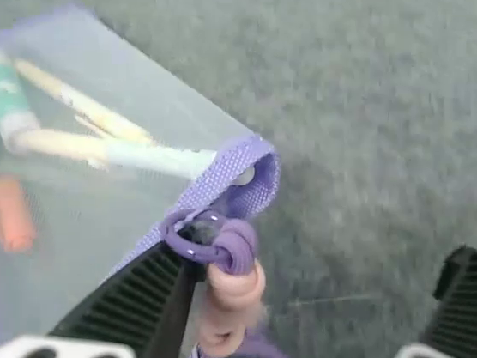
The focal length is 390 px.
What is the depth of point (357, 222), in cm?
21.7
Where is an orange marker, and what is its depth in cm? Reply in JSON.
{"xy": [9, 213], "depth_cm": 18.1}
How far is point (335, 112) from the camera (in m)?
0.254
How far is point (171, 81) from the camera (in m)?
0.259
